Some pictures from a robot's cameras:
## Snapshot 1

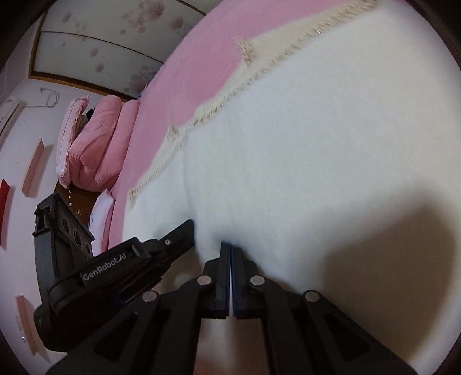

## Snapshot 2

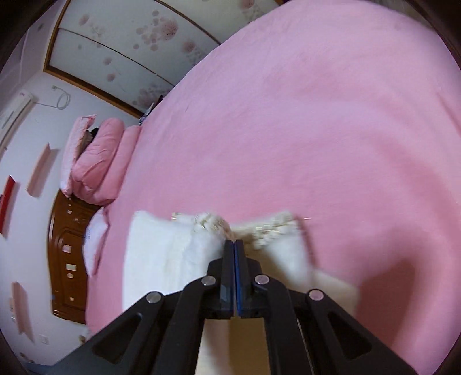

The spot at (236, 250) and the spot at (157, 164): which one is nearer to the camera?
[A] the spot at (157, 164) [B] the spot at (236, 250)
[B] the spot at (236, 250)
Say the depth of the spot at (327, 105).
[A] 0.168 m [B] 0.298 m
[A] 0.168 m
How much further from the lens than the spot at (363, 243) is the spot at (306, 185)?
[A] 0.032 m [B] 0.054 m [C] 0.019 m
[B] 0.054 m
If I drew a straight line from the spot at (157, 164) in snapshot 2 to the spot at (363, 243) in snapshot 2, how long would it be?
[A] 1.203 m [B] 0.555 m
[B] 0.555 m
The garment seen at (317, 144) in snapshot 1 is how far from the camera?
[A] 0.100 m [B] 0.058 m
[A] 0.100 m
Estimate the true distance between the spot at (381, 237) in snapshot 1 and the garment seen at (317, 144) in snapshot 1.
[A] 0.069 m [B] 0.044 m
[A] 0.069 m
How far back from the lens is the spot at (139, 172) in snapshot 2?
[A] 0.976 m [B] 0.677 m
[B] 0.677 m
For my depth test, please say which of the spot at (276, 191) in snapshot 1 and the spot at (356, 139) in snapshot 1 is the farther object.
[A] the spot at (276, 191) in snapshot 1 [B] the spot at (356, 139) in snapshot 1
[A] the spot at (276, 191) in snapshot 1
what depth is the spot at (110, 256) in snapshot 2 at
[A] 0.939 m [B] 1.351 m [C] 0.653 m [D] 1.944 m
[C] 0.653 m
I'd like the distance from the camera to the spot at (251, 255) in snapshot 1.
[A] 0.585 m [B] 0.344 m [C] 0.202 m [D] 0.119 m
[D] 0.119 m
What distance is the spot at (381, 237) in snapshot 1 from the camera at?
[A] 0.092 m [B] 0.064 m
[B] 0.064 m
